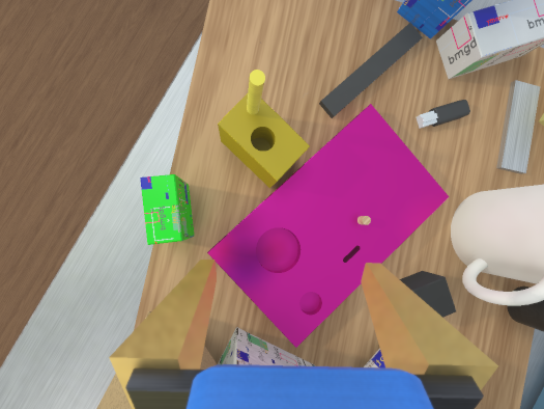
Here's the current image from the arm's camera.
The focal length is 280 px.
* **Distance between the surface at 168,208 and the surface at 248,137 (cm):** 7.7
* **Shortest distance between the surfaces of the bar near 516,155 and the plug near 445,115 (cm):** 4.7
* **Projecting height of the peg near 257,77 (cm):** 4.6
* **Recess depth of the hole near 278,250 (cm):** 1.0
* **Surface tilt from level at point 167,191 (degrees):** 0
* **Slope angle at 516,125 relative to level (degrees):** 0
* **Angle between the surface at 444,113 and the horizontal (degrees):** 1
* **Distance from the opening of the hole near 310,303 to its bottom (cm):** 0.8
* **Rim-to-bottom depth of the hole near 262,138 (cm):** 2.9
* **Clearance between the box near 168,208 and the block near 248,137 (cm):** 4.8
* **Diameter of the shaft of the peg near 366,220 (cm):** 0.8
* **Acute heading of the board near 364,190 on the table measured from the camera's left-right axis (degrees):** 42
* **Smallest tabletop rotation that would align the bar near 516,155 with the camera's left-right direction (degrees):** 79
